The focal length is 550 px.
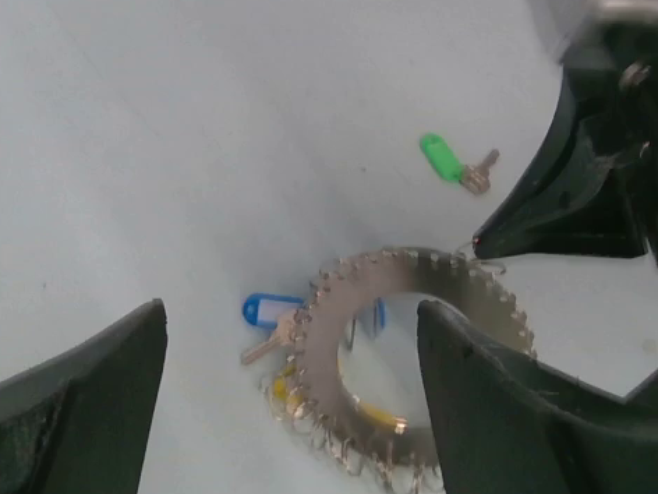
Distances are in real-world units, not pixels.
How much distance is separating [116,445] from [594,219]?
9.14 inches

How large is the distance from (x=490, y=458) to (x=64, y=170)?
37.4cm

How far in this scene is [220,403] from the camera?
1.112 ft

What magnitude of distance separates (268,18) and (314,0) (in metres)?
0.053

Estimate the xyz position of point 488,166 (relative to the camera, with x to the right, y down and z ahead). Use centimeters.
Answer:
(13.4, -6.8, 46.8)

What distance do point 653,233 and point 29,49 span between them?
45.0 cm

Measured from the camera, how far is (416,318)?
393 millimetres

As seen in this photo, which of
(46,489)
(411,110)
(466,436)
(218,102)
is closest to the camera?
(46,489)

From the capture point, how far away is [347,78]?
0.480 m

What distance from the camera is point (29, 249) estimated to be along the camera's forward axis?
35.5 cm

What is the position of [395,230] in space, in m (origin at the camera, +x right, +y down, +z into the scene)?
(0.050, -0.012, 0.422)

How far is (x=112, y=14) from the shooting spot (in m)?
0.458

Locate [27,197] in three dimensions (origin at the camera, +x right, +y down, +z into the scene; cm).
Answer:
(-21.3, -3.5, 37.0)

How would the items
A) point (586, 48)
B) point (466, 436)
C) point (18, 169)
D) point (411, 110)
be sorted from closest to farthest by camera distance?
point (466, 436) < point (586, 48) < point (18, 169) < point (411, 110)

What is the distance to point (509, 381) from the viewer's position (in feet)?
0.308

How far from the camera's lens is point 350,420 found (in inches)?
12.96

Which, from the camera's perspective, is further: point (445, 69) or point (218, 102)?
point (445, 69)

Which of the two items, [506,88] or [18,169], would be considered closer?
[18,169]

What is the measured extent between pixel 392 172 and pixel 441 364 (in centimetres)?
32.9

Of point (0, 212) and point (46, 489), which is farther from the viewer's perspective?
point (0, 212)

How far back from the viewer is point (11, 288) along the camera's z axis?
1.119 feet

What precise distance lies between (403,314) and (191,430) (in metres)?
0.165

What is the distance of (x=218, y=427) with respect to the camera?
332 millimetres
